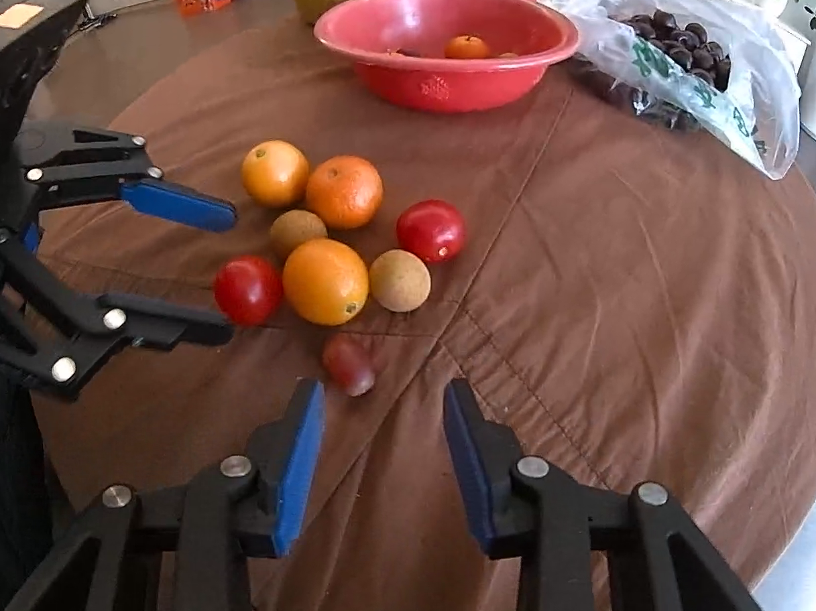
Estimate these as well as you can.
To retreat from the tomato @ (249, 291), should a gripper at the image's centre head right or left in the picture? Right.
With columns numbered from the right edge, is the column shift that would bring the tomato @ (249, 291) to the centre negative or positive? Negative.
